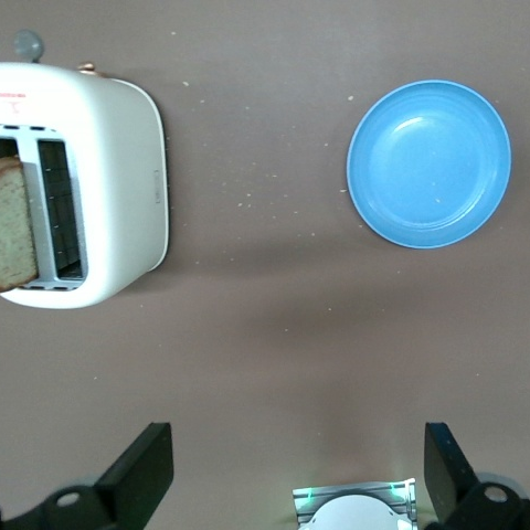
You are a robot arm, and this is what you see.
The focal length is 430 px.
Tell me which way, left or right, the TCP should go for the slice @ <3, 254>.
Answer: Left.
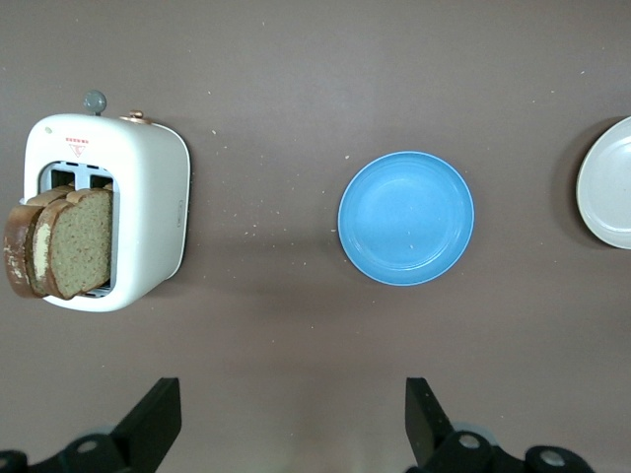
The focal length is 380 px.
Tell me which way, left or right, the TCP should go for the blue plate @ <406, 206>.
Answer: Right.
